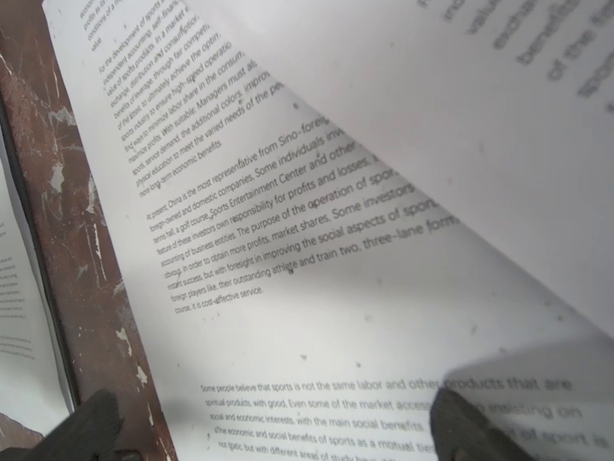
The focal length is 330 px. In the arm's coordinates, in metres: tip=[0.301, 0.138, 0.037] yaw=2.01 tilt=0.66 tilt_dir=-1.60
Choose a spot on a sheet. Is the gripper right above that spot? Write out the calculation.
Sheet: pixel (320, 297)
Spot straight below the gripper: (313, 355)
Error right in the picture: about 0.002 m
Error up in the picture: about 0.022 m
Picture right, in the arm's axes = (cos(yaw), sin(yaw)) = (cos(2.01), sin(2.01)) = (-0.425, 0.905)
Picture up, in the arm's axes = (-sin(yaw), cos(yaw)) = (-0.905, -0.425)
Move = error right * picture right + error up * picture up = 0.002 * (-0.425, 0.905) + 0.022 * (-0.905, -0.425) = (-0.021, -0.008) m
Target = tip + move = (0.301, 0.138) + (-0.021, -0.008) = (0.280, 0.130) m
Distance to move = sqrt((-0.021)^2 + (-0.008)^2) = 0.022 m
Lined up (within 0.02 m)? 0.022 >= 0.02, so no
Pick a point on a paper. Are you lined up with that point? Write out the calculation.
Paper: pixel (529, 62)
Spot straight below the gripper: (313, 355)
Error right in the picture: about 0.052 m
Error up in the picture: about 0.086 m
Picture right, in the arm's axes = (cos(yaw), sin(yaw)) = (cos(2.01), sin(2.01)) = (-0.425, 0.905)
Picture up, in the arm's axes = (-sin(yaw), cos(yaw)) = (-0.905, -0.425)
Move = error right * picture right + error up * picture up = 0.052 * (-0.425, 0.905) + 0.086 * (-0.905, -0.425) = (-0.100, 0.011) m
Target = tip + move = (0.301, 0.138) + (-0.100, 0.011) = (0.201, 0.149) m
Distance to move = sqrt((-0.100)^2 + 0.011^2) = 0.101 m
Lined up (within 0.02 m)? 0.101 >= 0.02, so no
